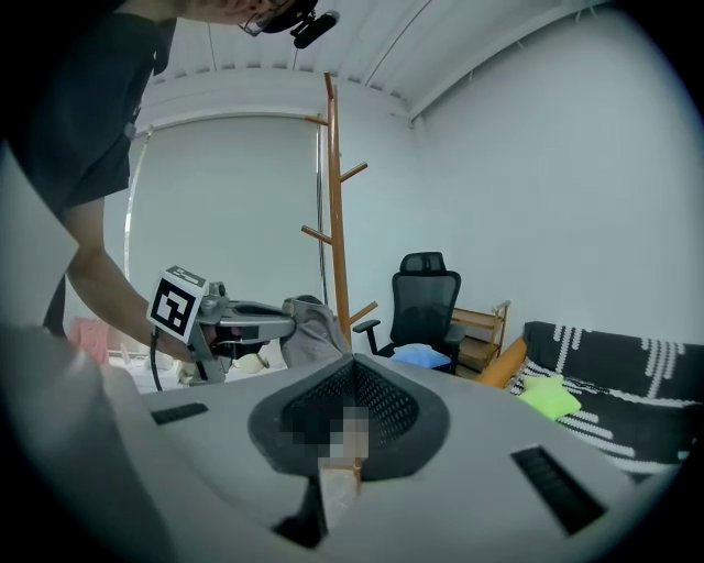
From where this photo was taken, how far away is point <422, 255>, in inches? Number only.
49.0
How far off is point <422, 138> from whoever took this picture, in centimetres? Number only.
153.9
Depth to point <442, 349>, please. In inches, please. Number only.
41.2
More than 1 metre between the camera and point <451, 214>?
Yes
